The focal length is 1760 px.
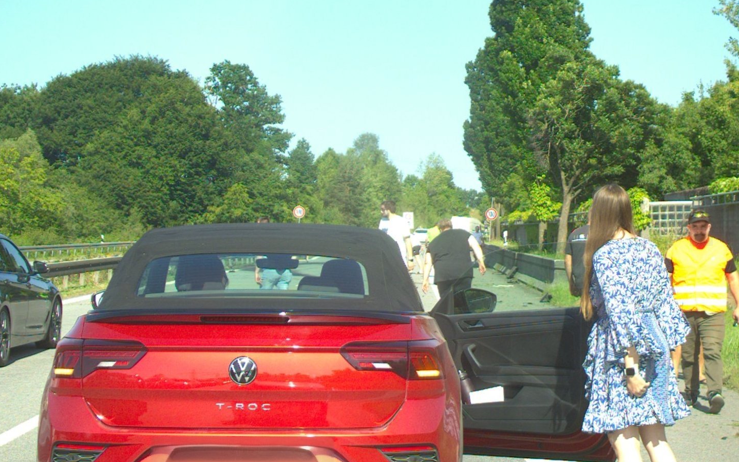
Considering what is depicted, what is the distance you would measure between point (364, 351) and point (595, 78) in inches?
1950

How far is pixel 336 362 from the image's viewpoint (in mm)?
6851

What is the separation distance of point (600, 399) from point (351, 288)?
5.84ft

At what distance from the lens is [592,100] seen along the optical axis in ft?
177

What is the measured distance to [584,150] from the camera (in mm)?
54926

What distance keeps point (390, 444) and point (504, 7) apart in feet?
194

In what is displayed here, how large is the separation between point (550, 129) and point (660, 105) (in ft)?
13.7

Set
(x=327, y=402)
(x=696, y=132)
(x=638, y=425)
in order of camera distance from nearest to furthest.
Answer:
(x=327, y=402), (x=638, y=425), (x=696, y=132)

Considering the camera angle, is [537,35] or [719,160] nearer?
[719,160]

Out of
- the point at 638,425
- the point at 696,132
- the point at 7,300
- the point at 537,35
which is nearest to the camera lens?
the point at 638,425

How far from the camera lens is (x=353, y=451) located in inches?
268

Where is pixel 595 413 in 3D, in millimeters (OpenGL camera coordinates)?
(1122, -900, -8715)

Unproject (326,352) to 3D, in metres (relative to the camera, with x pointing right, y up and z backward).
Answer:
(-0.17, -0.47, -6.89)

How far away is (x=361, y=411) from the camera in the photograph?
686 centimetres

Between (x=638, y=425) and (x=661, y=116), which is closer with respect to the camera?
(x=638, y=425)

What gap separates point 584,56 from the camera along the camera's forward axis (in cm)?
5505

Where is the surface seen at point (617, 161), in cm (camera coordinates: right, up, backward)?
(802, 223, -5706)

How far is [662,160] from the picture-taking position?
172 ft

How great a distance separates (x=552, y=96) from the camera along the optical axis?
63.6 m

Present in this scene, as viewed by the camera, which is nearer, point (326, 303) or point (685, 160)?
point (326, 303)

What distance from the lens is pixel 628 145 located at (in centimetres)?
5456

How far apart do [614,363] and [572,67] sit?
48094 mm

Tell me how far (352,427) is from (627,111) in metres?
46.8
